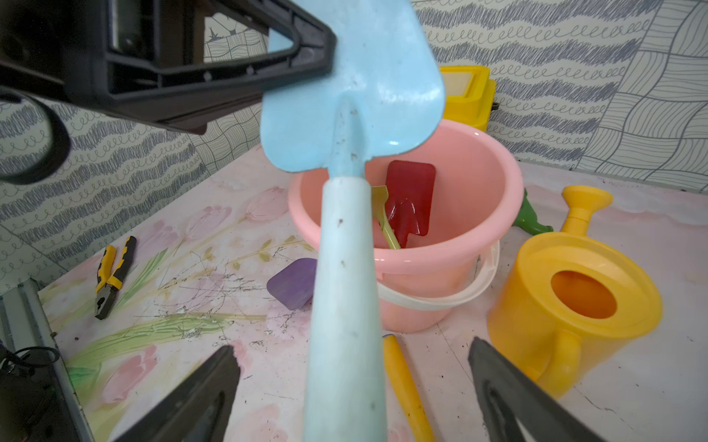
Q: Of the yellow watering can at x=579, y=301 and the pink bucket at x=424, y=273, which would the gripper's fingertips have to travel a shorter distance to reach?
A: the pink bucket
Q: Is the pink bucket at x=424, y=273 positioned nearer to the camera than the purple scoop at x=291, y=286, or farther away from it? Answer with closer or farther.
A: closer
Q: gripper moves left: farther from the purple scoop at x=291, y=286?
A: no
